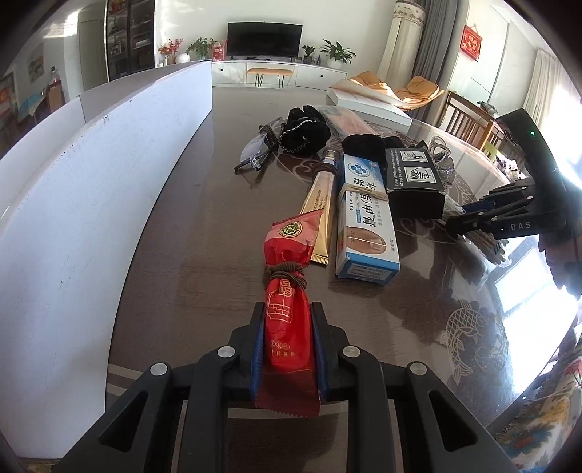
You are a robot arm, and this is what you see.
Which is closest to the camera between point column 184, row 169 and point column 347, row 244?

point column 347, row 244

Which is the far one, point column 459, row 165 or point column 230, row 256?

point column 459, row 165

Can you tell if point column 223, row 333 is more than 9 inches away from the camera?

no

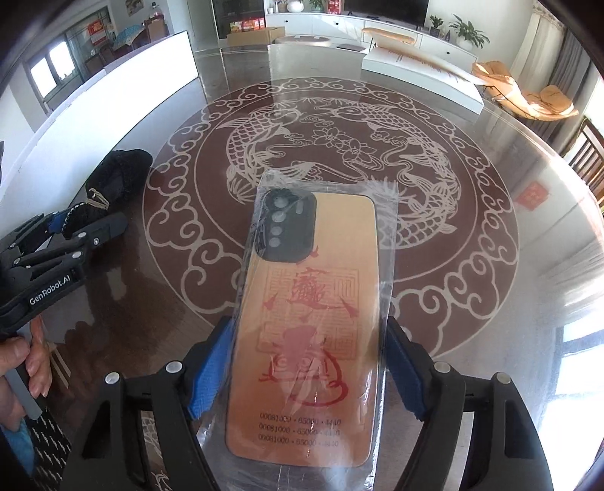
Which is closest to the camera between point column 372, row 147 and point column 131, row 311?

point column 131, row 311

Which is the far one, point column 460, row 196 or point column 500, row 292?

point column 460, row 196

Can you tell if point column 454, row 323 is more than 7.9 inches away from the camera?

no

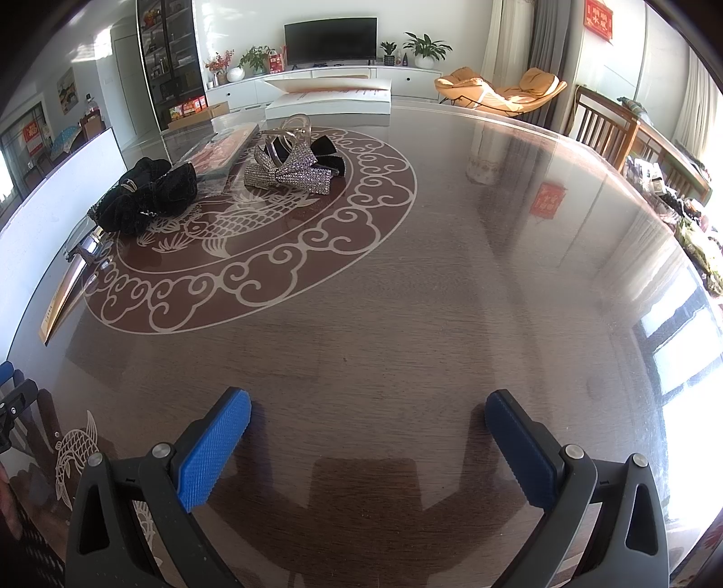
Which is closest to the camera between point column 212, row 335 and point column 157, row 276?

point column 212, row 335

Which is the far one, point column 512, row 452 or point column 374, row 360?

point column 374, row 360

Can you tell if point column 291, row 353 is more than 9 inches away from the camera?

no

